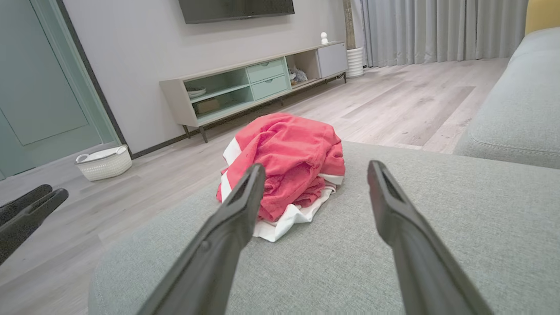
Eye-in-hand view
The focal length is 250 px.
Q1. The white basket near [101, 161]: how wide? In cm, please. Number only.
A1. 20.0

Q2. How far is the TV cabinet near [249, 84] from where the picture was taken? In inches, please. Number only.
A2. 86.4

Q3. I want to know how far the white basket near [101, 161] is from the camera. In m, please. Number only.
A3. 1.660

